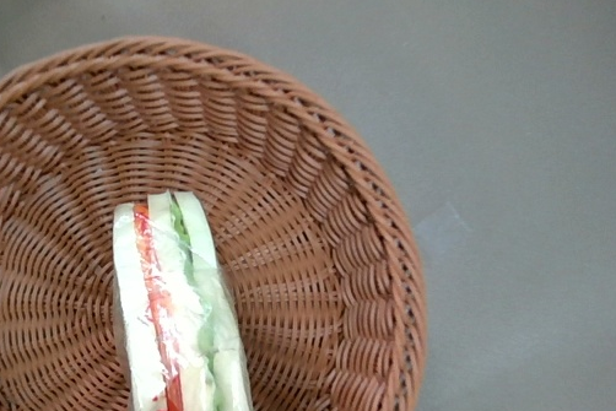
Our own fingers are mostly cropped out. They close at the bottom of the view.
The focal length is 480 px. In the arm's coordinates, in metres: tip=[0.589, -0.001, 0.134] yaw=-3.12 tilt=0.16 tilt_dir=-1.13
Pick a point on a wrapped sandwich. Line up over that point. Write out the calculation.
Wrapped sandwich: at (180, 338)
Going straight down, the gripper lands at: (214, 389)
Offset right in the picture ≈ -0.015 m
Offset up in the picture ≈ 0.019 m
Picture right, in the arm's axes = (cos(yaw), sin(yaw)) = (cos(-3.12), sin(-3.12)) = (-1.000, -0.022)
Picture up, in the arm's axes = (-sin(yaw), cos(yaw)) = (0.022, -1.000)
Move = offset right × picture right + offset up × picture up = -0.015 × (-1.000, -0.022) + 0.019 × (0.022, -1.000) = (0.015, -0.019) m
New position = tip + move = (0.589, -0.001) + (0.015, -0.019) = (0.604, -0.020) m
Length of the move = √(0.015² + (-0.019)²) = 0.024 m
Lined up to begin with (within 0.02 m)? 0.024 ≥ 0.02, so no
